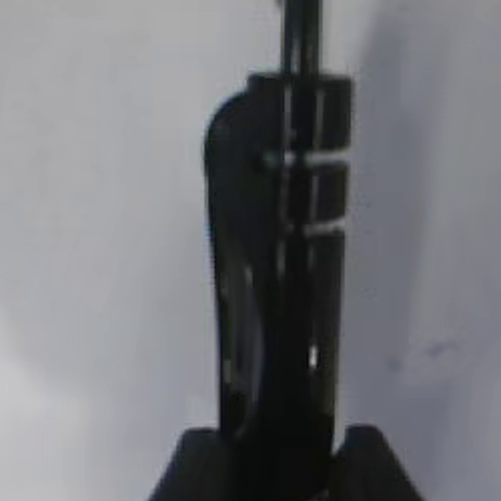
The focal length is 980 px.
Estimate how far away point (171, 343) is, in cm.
14.2
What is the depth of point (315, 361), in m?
0.11
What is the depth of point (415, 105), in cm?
13.2
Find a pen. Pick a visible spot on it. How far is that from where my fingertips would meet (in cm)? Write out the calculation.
Where the fingertips would meet: at (275, 455), depth: about 12.1 cm
Pen: at (277, 137), depth: about 10.2 cm
Ahead = object depth - fingertip depth = 10.2 - 12.1 = -1.9 cm
Right of the fingertips: about 0.0 cm
Down from the fingertips: about -3.7 cm
Total distance = sqrt(ahead^2 + right^2 + down^2) = sqrt((-1.9)^2 + 0.0^2 + (-3.7)^2) = 4.2 cm
